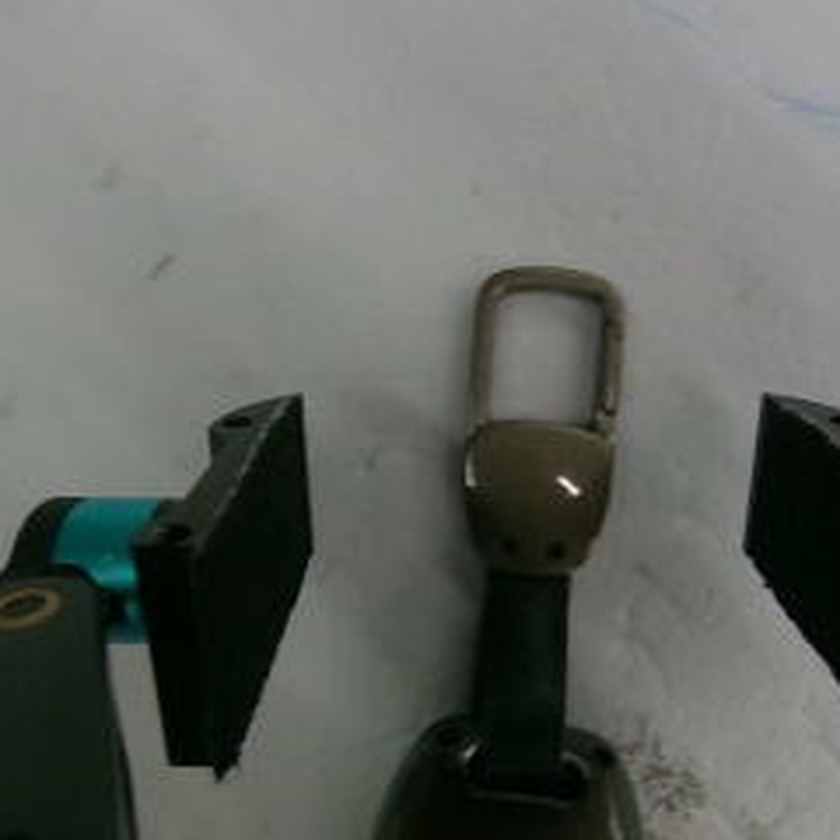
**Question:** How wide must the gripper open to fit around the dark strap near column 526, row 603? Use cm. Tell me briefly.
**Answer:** Probably around 1.2cm.

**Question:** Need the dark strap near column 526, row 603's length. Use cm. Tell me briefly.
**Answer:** 2.7cm or so.

